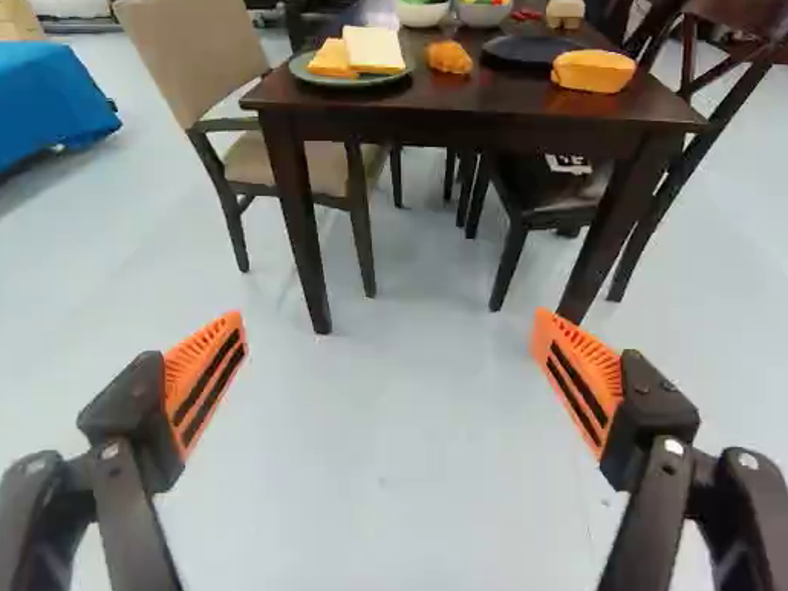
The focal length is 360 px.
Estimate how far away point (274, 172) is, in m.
0.740
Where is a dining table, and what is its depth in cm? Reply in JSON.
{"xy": [413, 101], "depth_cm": 63.8}
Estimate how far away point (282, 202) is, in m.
0.792
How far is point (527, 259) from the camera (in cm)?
135.1
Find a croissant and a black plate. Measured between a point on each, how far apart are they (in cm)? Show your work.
Croissant: at (450, 58), depth ≈ 74.3 cm
Black plate: at (528, 52), depth ≈ 85.3 cm
Offset across the image ≈ 21.5 cm
Depth offset = 85.3 - 74.3 = 11.0 cm
Total distance = √(offset across the image² + depth offset²) = √(21.5² + 11.0²) = 24.2 cm
